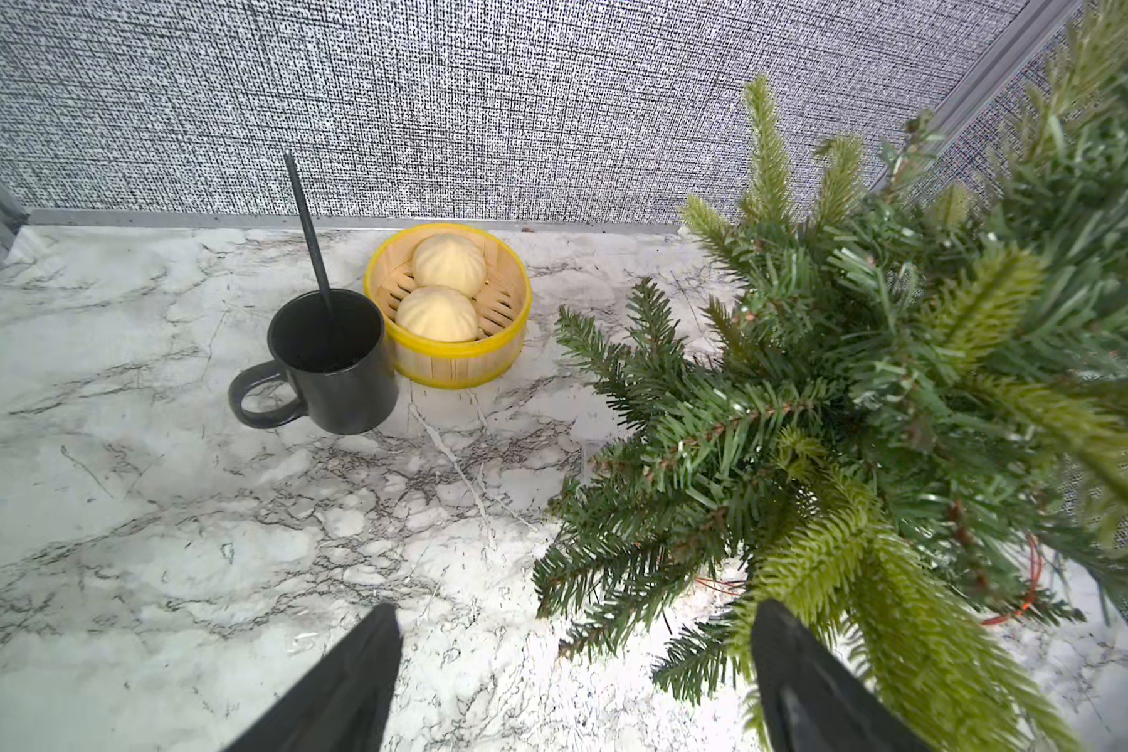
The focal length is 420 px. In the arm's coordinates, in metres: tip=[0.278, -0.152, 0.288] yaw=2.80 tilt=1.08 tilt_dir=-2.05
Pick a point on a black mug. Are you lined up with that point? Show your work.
Black mug: pixel (348, 389)
Going straight down, the gripper lands at: (478, 665)
Error right in the picture ≈ -0.126 m
Error up in the picture ≈ 0.169 m
Picture right, in the arm's axes = (cos(yaw), sin(yaw)) = (cos(2.80), sin(2.80)) = (-0.942, 0.335)
Picture up, in the arm's axes = (-sin(yaw), cos(yaw)) = (-0.335, -0.942)
Move = error right × picture right + error up × picture up = -0.126 × (-0.942, 0.335) + 0.169 × (-0.335, -0.942) = (0.062, -0.201) m
New position = tip + move = (0.278, -0.152) + (0.062, -0.201) = (0.340, -0.353) m
Distance to move = √(0.062² + (-0.201)²) = 0.210 m
Lined up (within 0.02 m)? 0.210 ≥ 0.02, so no
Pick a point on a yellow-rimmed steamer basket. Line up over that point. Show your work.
Yellow-rimmed steamer basket: pixel (439, 364)
Going straight down, the gripper lands at: (478, 665)
Error right in the picture ≈ -0.065 m
Error up in the picture ≈ 0.223 m
Picture right, in the arm's axes = (cos(yaw), sin(yaw)) = (cos(2.80), sin(2.80)) = (-0.942, 0.335)
Picture up, in the arm's axes = (-sin(yaw), cos(yaw)) = (-0.335, -0.942)
Move = error right × picture right + error up × picture up = -0.065 × (-0.942, 0.335) + 0.223 × (-0.335, -0.942) = (-0.013, -0.232) m
New position = tip + move = (0.278, -0.152) + (-0.013, -0.232) = (0.265, -0.384) m
Distance to move = √((-0.013)² + (-0.232)²) = 0.232 m
Lined up to begin with (within 0.02 m)? 0.232 ≥ 0.02, so no
